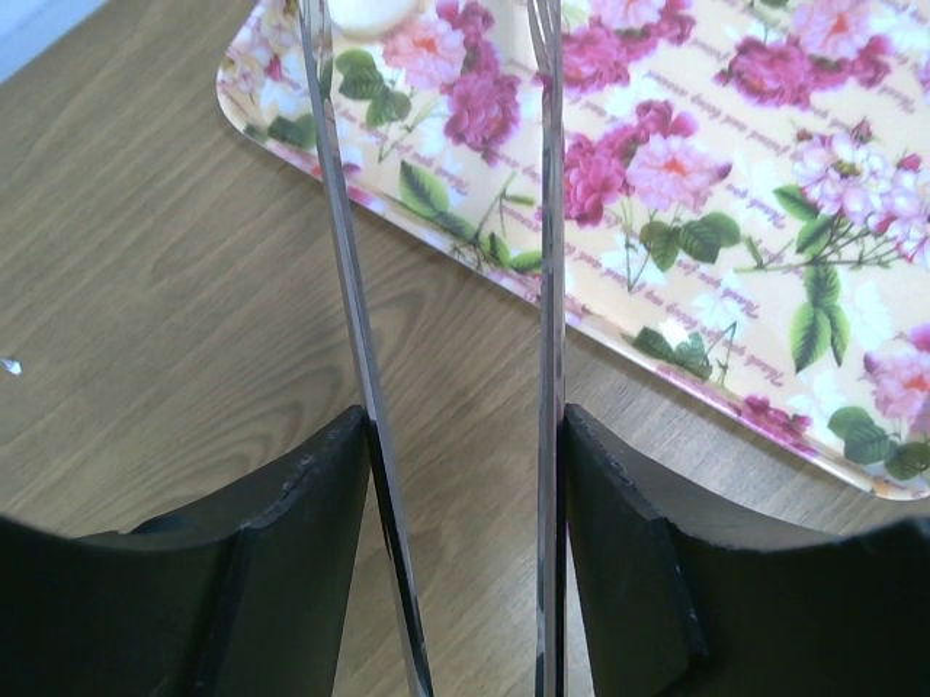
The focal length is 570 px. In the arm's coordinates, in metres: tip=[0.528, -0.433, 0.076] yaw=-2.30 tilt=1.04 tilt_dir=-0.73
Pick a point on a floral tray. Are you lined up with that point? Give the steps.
Floral tray: pixel (747, 174)
Spot straight below the gripper: (467, 427)
Offset right in the picture ≈ 0.107 m
Offset up in the picture ≈ 0.093 m
Picture right, in the arm's axes = (cos(yaw), sin(yaw)) = (cos(-2.30), sin(-2.30)) = (-0.666, -0.746)
Picture up, in the arm's axes = (-sin(yaw), cos(yaw)) = (0.746, -0.666)
Move = offset right × picture right + offset up × picture up = 0.107 × (-0.666, -0.746) + 0.093 × (0.746, -0.666) = (-0.002, -0.142) m
New position = tip + move = (0.528, -0.433) + (-0.002, -0.142) = (0.526, -0.575) m
Distance to move = √((-0.002)² + (-0.142)²) = 0.142 m
Lined up (within 0.02 m)? 0.142 ≥ 0.02, so no
